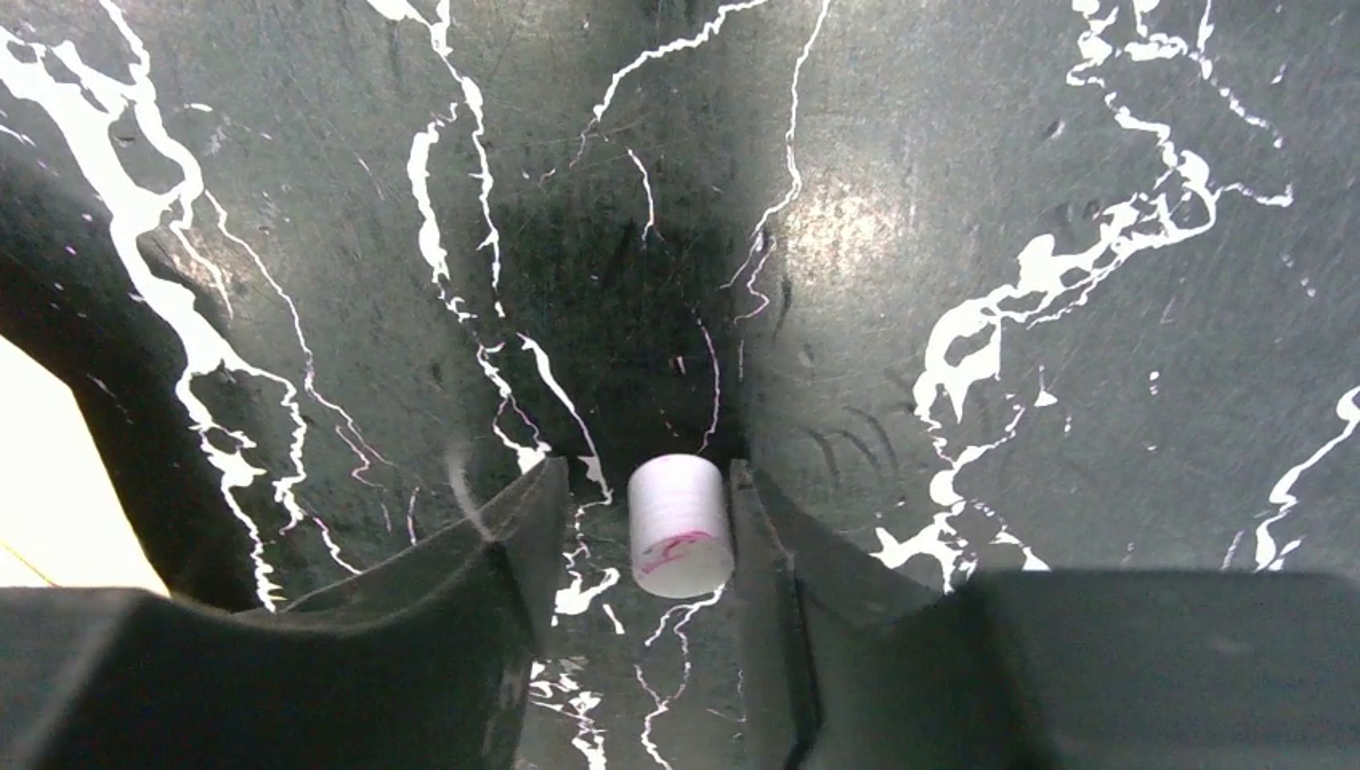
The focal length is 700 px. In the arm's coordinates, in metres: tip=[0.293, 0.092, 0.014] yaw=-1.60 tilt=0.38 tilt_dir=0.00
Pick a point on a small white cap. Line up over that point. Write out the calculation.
Small white cap: pixel (677, 504)
Spot straight below the gripper: (644, 474)
Offset right in the picture ≈ 0.007 m
Offset up in the picture ≈ 0.002 m
Picture right, in the arm's axes = (cos(yaw), sin(yaw)) = (cos(-1.60), sin(-1.60)) = (-0.029, -1.000)
Picture up, in the arm's axes = (-sin(yaw), cos(yaw)) = (1.000, -0.029)
Move = offset right × picture right + offset up × picture up = 0.007 × (-0.029, -1.000) + 0.002 × (1.000, -0.029) = (0.002, -0.007) m
Target = tip + move = (0.293, 0.092) + (0.002, -0.007) = (0.295, 0.085) m
Distance to move = √(0.002² + (-0.007)²) = 0.007 m
Lined up already (within 0.02 m)? 0.007 < 0.02, so yes
